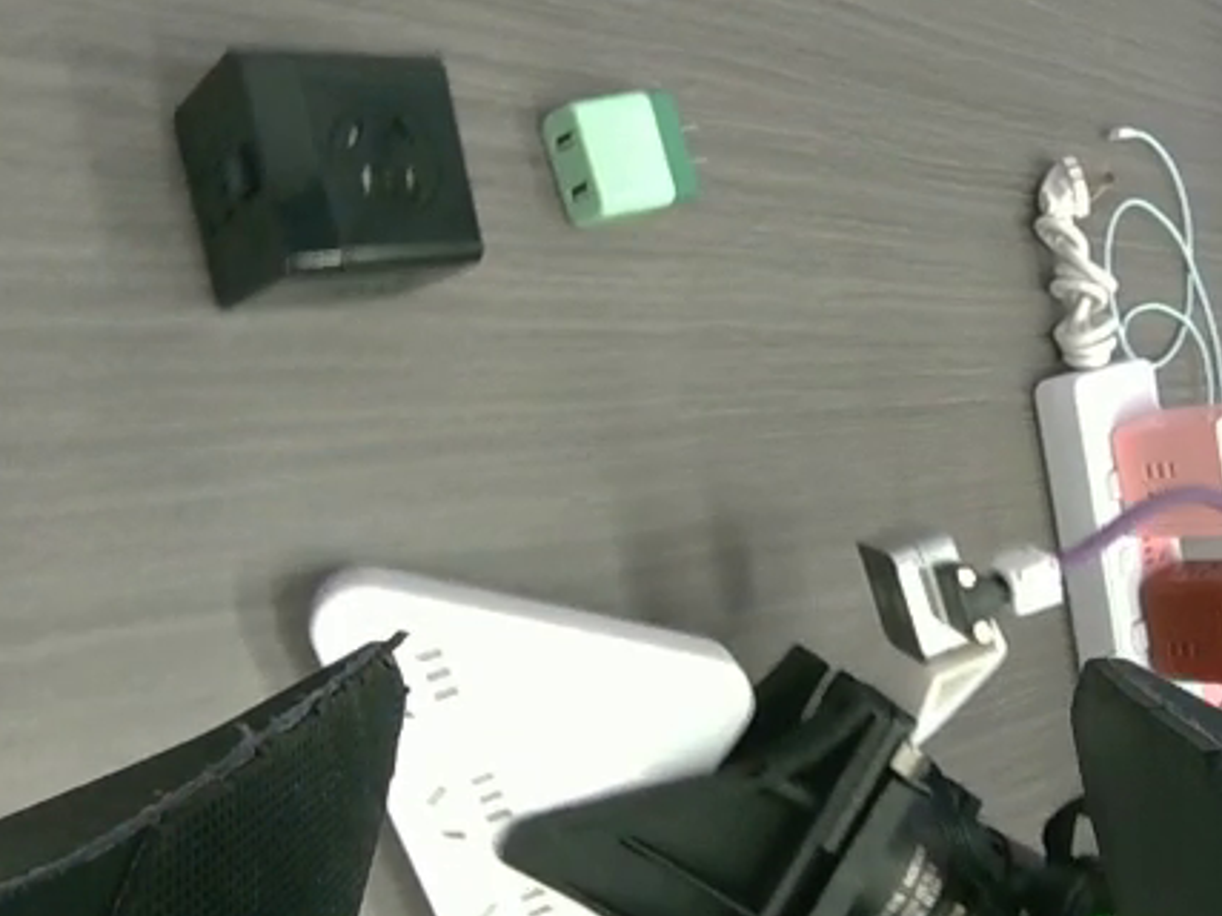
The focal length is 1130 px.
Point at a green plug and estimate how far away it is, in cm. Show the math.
Location: (619, 158)
Edge pixels: (554, 171), (685, 138)
Apparent size = sqrt((685 - 554)^2 + (171 - 138)^2) = 135 px
Physical size: about 4.9 cm
Depth = focal length * physical size / apparent size = 1130 * 4.9 / 135 = 41.0 cm
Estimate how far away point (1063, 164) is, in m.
0.595
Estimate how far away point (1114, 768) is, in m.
0.132
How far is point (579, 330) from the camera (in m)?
0.410
